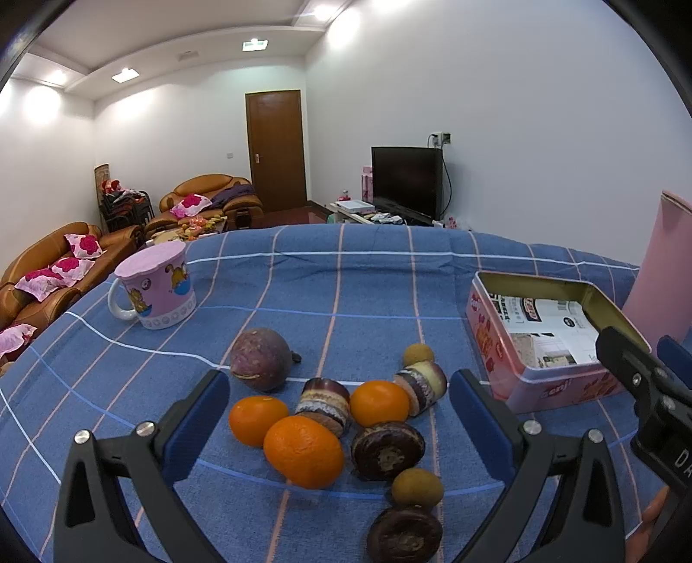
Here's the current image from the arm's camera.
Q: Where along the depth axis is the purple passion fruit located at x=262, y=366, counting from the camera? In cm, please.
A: 17.6
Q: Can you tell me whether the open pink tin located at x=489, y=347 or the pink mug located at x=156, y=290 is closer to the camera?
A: open pink tin
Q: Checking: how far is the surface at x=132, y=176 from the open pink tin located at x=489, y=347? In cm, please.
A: 464.0
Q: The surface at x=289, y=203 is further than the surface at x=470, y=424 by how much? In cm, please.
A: 408.4
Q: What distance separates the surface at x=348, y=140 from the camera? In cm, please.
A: 253.9
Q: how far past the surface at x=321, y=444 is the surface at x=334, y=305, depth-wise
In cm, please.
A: 17.5
